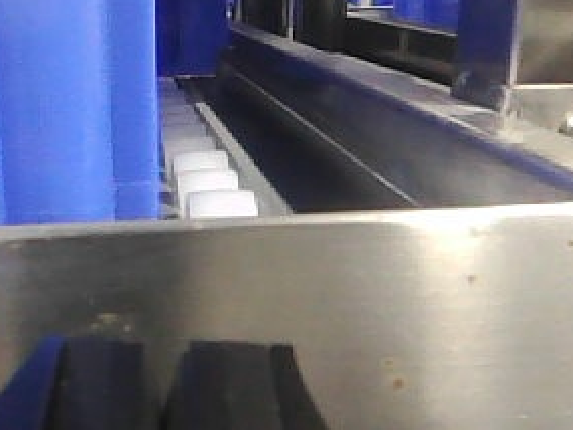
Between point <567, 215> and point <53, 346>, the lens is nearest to point <53, 346>.
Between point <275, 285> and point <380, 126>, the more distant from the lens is point <380, 126>.
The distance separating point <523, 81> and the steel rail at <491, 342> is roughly 13 cm.
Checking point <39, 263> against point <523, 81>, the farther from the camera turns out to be point <523, 81>.
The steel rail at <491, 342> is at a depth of 21 cm.
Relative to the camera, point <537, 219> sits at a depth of 21 cm.
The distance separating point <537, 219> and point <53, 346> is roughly 12 cm.
